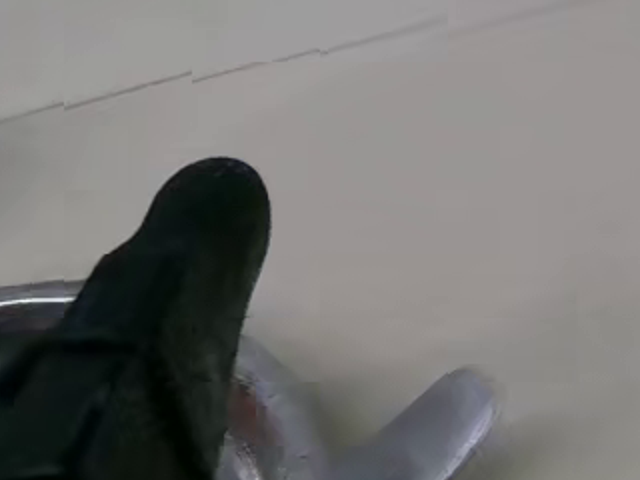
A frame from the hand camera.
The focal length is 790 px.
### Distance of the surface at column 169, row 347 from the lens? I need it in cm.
7.3 centimeters.

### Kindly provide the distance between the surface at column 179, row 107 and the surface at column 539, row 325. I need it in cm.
14.9 centimeters.

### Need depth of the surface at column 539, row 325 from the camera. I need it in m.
0.174 meters.

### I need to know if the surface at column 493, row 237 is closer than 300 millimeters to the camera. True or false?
True.

